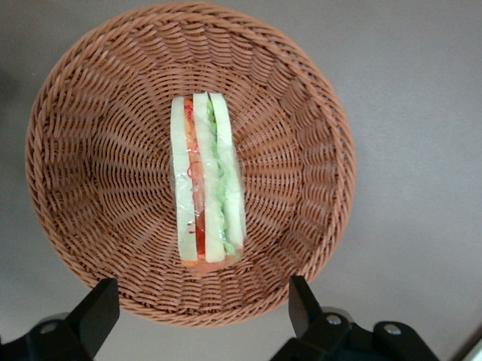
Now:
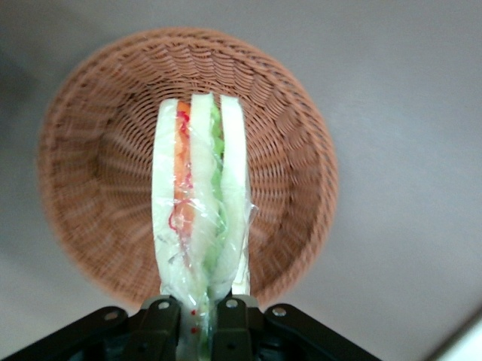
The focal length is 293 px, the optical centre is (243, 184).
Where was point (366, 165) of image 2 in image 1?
[380, 140]
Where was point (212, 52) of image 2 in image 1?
[205, 27]
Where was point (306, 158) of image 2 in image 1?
[317, 135]
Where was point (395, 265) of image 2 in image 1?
[421, 245]
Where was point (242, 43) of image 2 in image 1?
[237, 13]
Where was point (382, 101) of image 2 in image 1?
[392, 68]
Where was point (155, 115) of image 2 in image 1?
[150, 106]
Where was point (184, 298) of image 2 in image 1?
moved
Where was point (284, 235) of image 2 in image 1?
[299, 221]
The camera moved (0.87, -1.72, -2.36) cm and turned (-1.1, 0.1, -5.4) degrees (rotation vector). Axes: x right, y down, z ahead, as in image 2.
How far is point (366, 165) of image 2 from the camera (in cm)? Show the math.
In image 1: (380, 140)
Lens distortion: small
Corrected for the turn = (380, 140) rotated by (1.1, -0.1, 5.4) degrees = (384, 147)
Parallax in x = 384 - 366 = 18 px
Pixels from centre = 384 - 243 = 141 px
Depth = (focal length * move right - pixels from centre * move ahead) / parallax = (293 * 0.87 - 141 * (-2.36)) / 18 = (254.91 - (-332.76)) / 18 = 587.67 / 18 = 32.6 cm
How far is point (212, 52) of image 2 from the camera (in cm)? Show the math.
In image 1: (205, 27)
Lens distortion: small
Corrected for the turn = (205, 27) rotated by (1.1, -0.1, 5.4) degrees = (219, 17)
Parallax in y = 17 - 52 = -35 px
Pixels from centre = 17 - 184 = -167 px
Depth = (focal length * move down - pixels from centre * move ahead) / parallax = (293 * (-1.72) - (-167) * (-2.36)) / (-35) = (-503.96 - 394.12) / (-35) = -898.08 / (-35) = 25.7 cm
